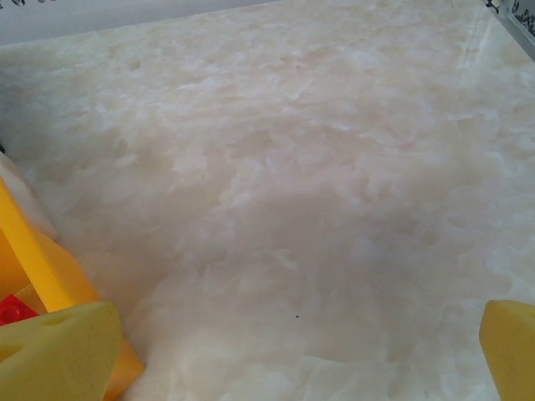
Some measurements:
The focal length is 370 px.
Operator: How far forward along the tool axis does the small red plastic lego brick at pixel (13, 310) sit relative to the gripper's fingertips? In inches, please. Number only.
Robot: 3.0
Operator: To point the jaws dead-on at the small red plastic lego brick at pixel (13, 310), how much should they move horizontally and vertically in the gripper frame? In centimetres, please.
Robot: left: 15.1, down: 7.3
